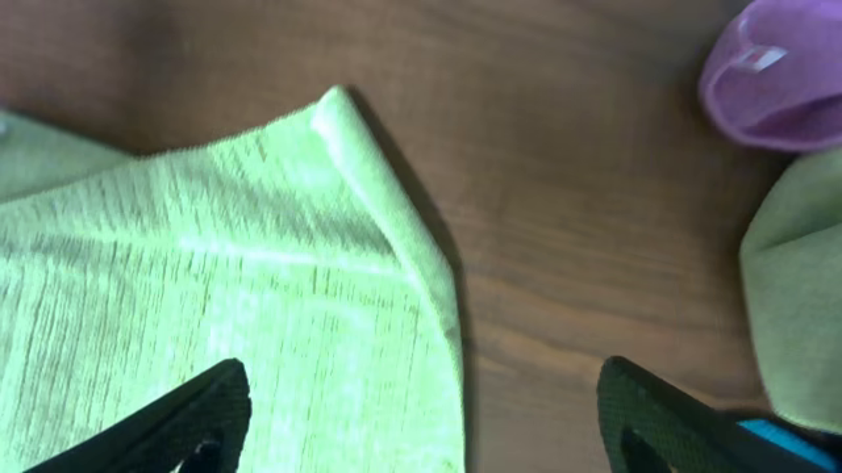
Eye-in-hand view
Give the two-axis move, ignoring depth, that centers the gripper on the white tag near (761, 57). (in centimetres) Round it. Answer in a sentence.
Move the gripper 20 cm to the right and 6 cm up.
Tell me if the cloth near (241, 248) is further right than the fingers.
no
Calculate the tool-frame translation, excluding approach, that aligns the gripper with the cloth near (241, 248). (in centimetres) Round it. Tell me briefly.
Move 10 cm to the left and 4 cm down.
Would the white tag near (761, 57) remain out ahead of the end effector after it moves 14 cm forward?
yes
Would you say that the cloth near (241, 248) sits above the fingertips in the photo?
Yes.
